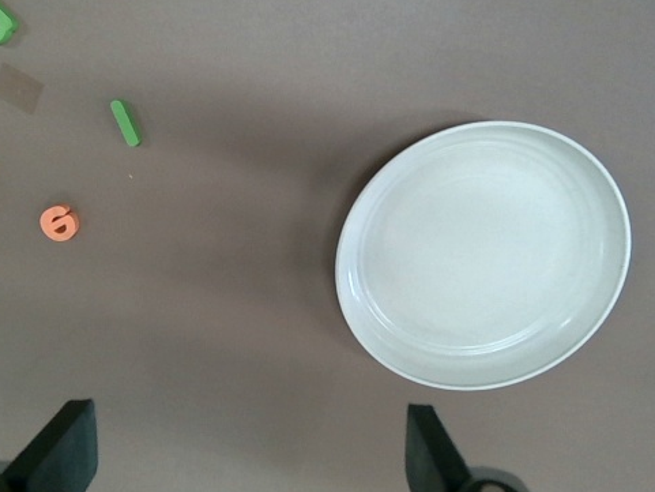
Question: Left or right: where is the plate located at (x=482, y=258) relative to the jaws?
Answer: Right!

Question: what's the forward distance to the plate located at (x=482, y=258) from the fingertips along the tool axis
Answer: About 21.4 cm, forward only.

